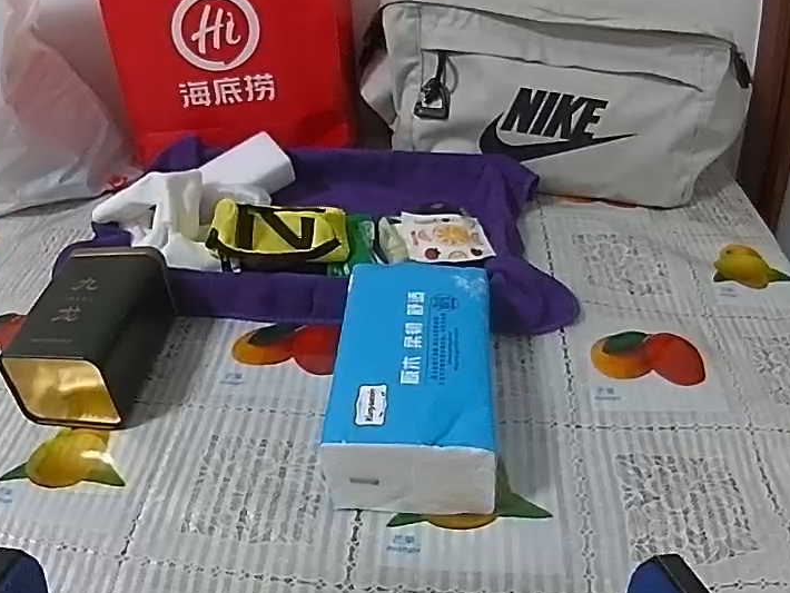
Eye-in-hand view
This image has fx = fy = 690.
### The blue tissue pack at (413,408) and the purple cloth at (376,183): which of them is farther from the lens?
the purple cloth

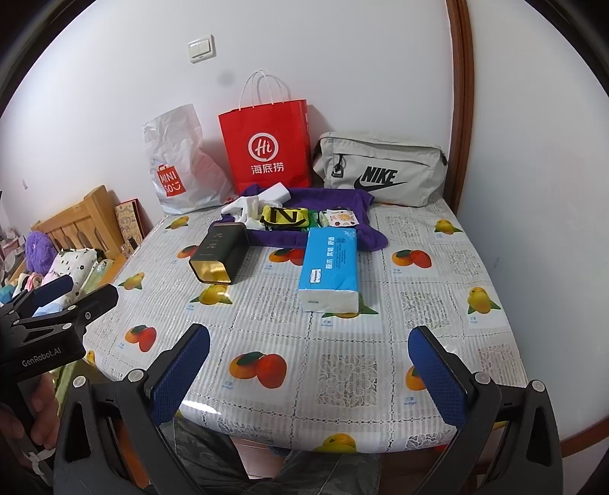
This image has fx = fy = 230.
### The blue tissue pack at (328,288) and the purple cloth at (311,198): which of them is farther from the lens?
the purple cloth

